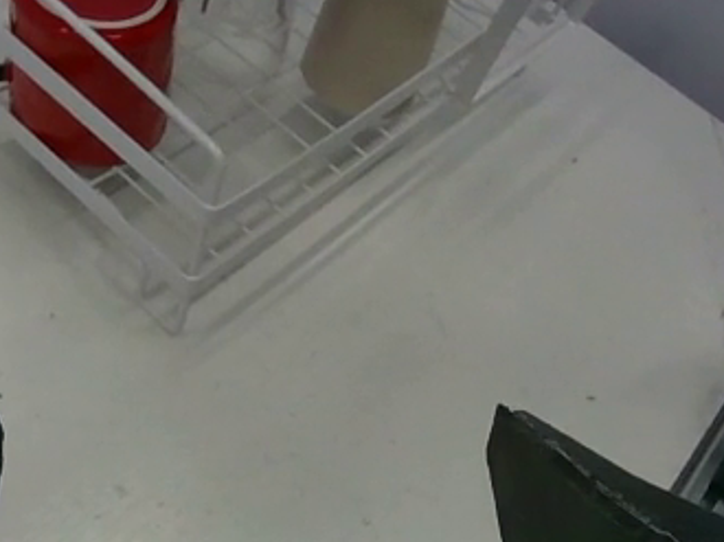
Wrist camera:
depth reading for the spot at pixel (229, 418): 0.444 meters
point-to-point distance the spot at pixel (161, 334)–the spot at pixel (369, 222): 0.167 meters
more distant: the spot at pixel (202, 448) or the spot at pixel (369, 222): the spot at pixel (369, 222)
farther from lens, the spot at pixel (481, 99) or the spot at pixel (639, 415): the spot at pixel (481, 99)
range to the spot at pixel (459, 64): 0.550 meters
